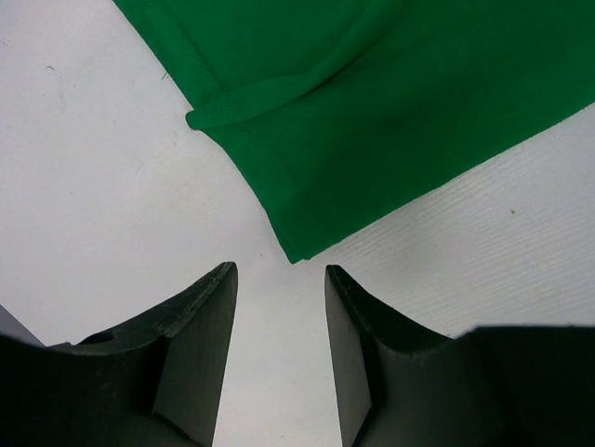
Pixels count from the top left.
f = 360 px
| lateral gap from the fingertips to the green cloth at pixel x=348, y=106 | Right by 30 mm. |
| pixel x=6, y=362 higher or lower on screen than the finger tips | Lower. |
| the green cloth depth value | 168 mm. |
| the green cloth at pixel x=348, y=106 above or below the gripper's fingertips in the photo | Above. |
